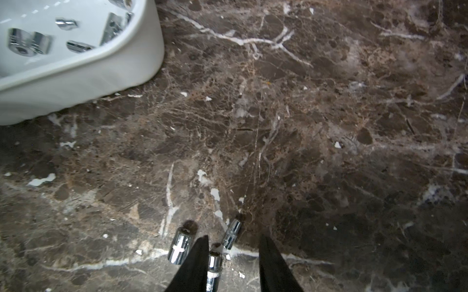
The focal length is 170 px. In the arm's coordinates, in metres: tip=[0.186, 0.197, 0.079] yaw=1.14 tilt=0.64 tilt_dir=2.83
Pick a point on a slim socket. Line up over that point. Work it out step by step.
Slim socket: at (232, 234)
Spot straight below the gripper: (238, 215)
Offset right in the image ≈ -0.006 m
Offset up in the image ≈ -0.014 m
Image right, in the arm's axes = (cos(yaw), sin(yaw)) = (cos(1.14), sin(1.14)) = (0.418, 0.909)
Image up, in the arm's axes = (-sin(yaw), cos(yaw)) = (-0.909, 0.418)
Move = offset right × image right + offset up × image up = -0.006 × (0.418, 0.909) + (-0.014) × (-0.909, 0.418) = (0.010, -0.011) m
Goal = tip + move = (0.186, 0.197) + (0.010, -0.011) = (0.196, 0.186) m
Distance to move = √(0.010² + (-0.011)²) = 0.015 m
Lined up before the move (within 0.02 m)? 0.015 < 0.02, so yes
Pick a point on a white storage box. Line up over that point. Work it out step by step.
White storage box: at (101, 73)
Spot straight below the gripper: (238, 215)
Offset right in the image ≈ -0.122 m
Offset up in the image ≈ 0.122 m
Image right, in the arm's axes = (cos(yaw), sin(yaw)) = (cos(1.14), sin(1.14)) = (0.418, 0.909)
Image up, in the arm's axes = (-sin(yaw), cos(yaw)) = (-0.909, 0.418)
Move = offset right × image right + offset up × image up = -0.122 × (0.418, 0.909) + 0.122 × (-0.909, 0.418) = (-0.162, -0.060) m
Goal = tip + move = (0.186, 0.197) + (-0.162, -0.060) = (0.024, 0.137) m
Distance to move = √((-0.162)² + (-0.060)²) = 0.173 m
Lined up before the move (within 0.02 m)? 0.173 ≥ 0.02, so no
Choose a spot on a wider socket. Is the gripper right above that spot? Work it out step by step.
Wider socket: at (180, 245)
Spot straight below the gripper: (238, 215)
Offset right in the image ≈ -0.052 m
Offset up in the image ≈ -0.022 m
Image right, in the arm's axes = (cos(yaw), sin(yaw)) = (cos(1.14), sin(1.14)) = (0.418, 0.909)
Image up, in the arm's axes = (-sin(yaw), cos(yaw)) = (-0.909, 0.418)
Move = offset right × image right + offset up × image up = -0.052 × (0.418, 0.909) + (-0.022) × (-0.909, 0.418) = (-0.002, -0.056) m
Goal = tip + move = (0.186, 0.197) + (-0.002, -0.056) = (0.184, 0.141) m
Distance to move = √((-0.002)² + (-0.056)²) = 0.056 m
Lined up (within 0.02 m)? 0.056 ≥ 0.02, so no
